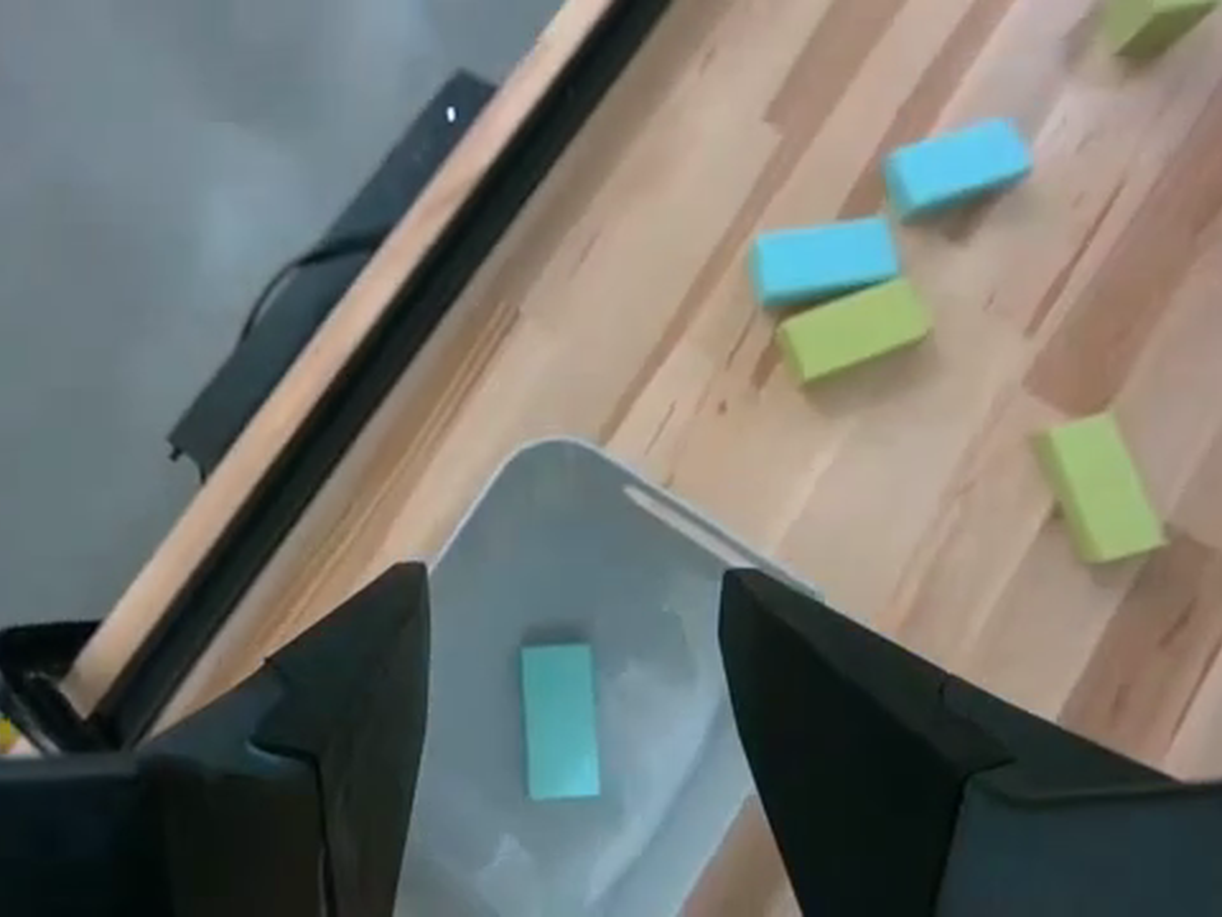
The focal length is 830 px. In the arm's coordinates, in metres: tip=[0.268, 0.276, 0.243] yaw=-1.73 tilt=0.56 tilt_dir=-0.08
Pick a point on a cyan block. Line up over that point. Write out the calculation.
Cyan block: at (556, 666)
Where the gripper would land: (581, 631)
Error right in the picture ≈ -0.011 m
Error up in the picture ≈ -0.014 m
Picture right, in the arm's axes = (cos(yaw), sin(yaw)) = (cos(-1.73), sin(-1.73)) = (-0.159, -0.987)
Picture up, in the arm's axes = (-sin(yaw), cos(yaw)) = (0.987, -0.159)
Move = error right · picture right + error up · picture up = -0.011 · (-0.159, -0.987) + (-0.014) · (0.987, -0.159) = (-0.012, 0.013) m
Target = tip + move = (0.268, 0.276) + (-0.012, 0.013) = (0.256, 0.289) m
Distance to move = √((-0.012)² + 0.013²) = 0.018 m
Lined up already (within 0.02 m)? 0.018 < 0.02, so yes
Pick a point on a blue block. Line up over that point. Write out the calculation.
Blue block: at (968, 164)
Where the gripper would land: (581, 631)
Error right in the picture ≈ 0.182 m
Error up in the picture ≈ 0.211 m
Picture right, in the arm's axes = (cos(yaw), sin(yaw)) = (cos(-1.73), sin(-1.73)) = (-0.159, -0.987)
Picture up, in the arm's axes = (-sin(yaw), cos(yaw)) = (0.987, -0.159)
Move = error right · picture right + error up · picture up = 0.182 · (-0.159, -0.987) + 0.211 · (0.987, -0.159) = (0.179, -0.213) m
Target = tip + move = (0.268, 0.276) + (0.179, -0.213) = (0.447, 0.063) m
Distance to move = √(0.179² + (-0.213)²) = 0.278 m
Lined up already (within 0.02 m)? 0.278 ≥ 0.02, so no
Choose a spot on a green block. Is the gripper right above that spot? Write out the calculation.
Green block: at (1116, 526)
Where the gripper would land: (581, 631)
Error right in the picture ≈ 0.228 m
Error up in the picture ≈ 0.044 m
Picture right, in the arm's axes = (cos(yaw), sin(yaw)) = (cos(-1.73), sin(-1.73)) = (-0.159, -0.987)
Picture up, in the arm's axes = (-sin(yaw), cos(yaw)) = (0.987, -0.159)
Move = error right · picture right + error up · picture up = 0.228 · (-0.159, -0.987) + 0.044 · (0.987, -0.159) = (0.007, -0.232) m
Target = tip + move = (0.268, 0.276) + (0.007, -0.232) = (0.275, 0.044) m
Distance to move = √(0.007² + (-0.232)²) = 0.232 m
Lined up (within 0.02 m)? 0.232 ≥ 0.02, so no
